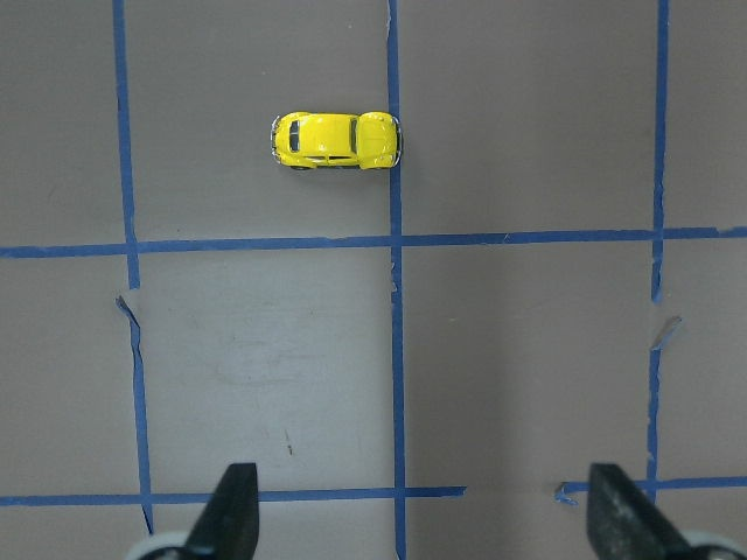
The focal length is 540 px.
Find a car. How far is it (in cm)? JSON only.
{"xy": [336, 140], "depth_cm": 44.9}
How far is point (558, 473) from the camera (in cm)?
51.8
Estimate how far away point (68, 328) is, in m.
0.499
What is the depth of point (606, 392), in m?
0.512
